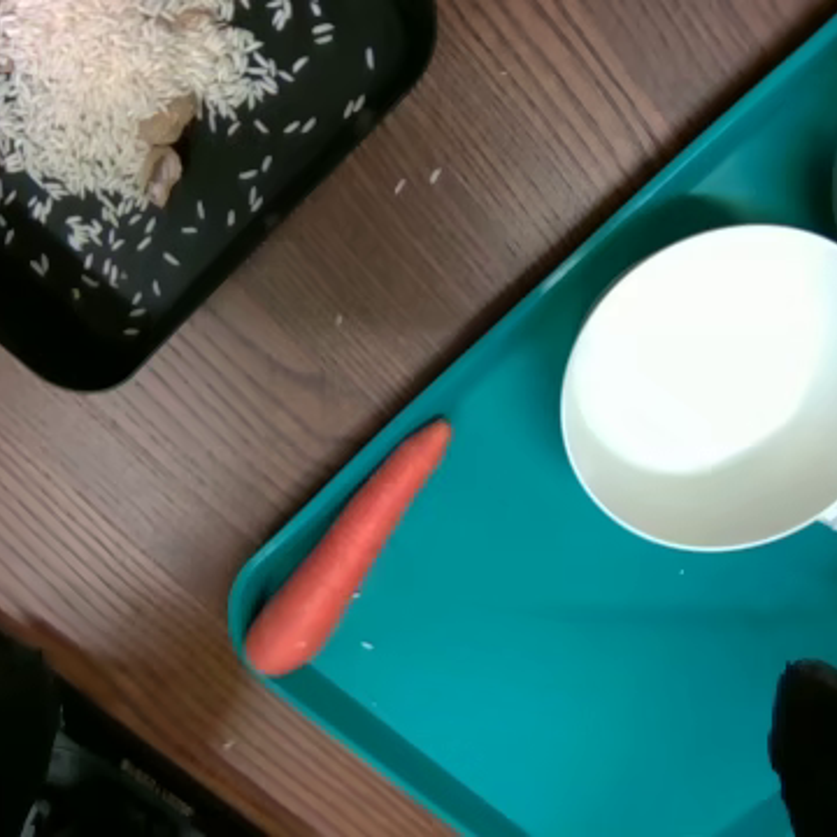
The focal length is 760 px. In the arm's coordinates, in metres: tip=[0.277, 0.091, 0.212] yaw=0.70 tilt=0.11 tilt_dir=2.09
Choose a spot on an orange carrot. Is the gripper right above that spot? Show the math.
Orange carrot: at (298, 619)
Going straight down, the gripper lands at: (405, 316)
Offset right in the picture ≈ -0.044 m
Offset up in the picture ≈ -0.122 m
Picture right, in the arm's axes = (cos(yaw), sin(yaw)) = (cos(0.70), sin(0.70)) = (0.765, 0.644)
Picture up, in the arm's axes = (-sin(yaw), cos(yaw)) = (-0.644, 0.765)
Move = offset right · picture right + offset up · picture up = -0.044 · (0.765, 0.644) + (-0.122) · (-0.644, 0.765) = (0.045, -0.122) m
Goal = tip + move = (0.277, 0.091) + (0.045, -0.122) = (0.322, -0.031) m
Distance to move = √(0.045² + (-0.122)²) = 0.130 m
Lined up (within 0.02 m)? 0.130 ≥ 0.02, so no
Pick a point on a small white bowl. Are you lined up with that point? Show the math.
Small white bowl: at (735, 373)
Going straight down, the gripper lands at: (405, 316)
Offset right in the picture ≈ 0.132 m
Offset up in the picture ≈ -0.019 m
Picture right, in the arm's axes = (cos(yaw), sin(yaw)) = (cos(0.70), sin(0.70)) = (0.765, 0.644)
Picture up, in the arm's axes = (-sin(yaw), cos(yaw)) = (-0.644, 0.765)
Move = offset right · picture right + offset up · picture up = 0.132 · (0.765, 0.644) + (-0.019) · (-0.644, 0.765) = (0.113, 0.070) m
Goal = tip + move = (0.277, 0.091) + (0.113, 0.070) = (0.390, 0.161) m
Distance to move = √(0.113² + 0.070²) = 0.133 m
Lined up (within 0.02 m)? 0.133 ≥ 0.02, so no
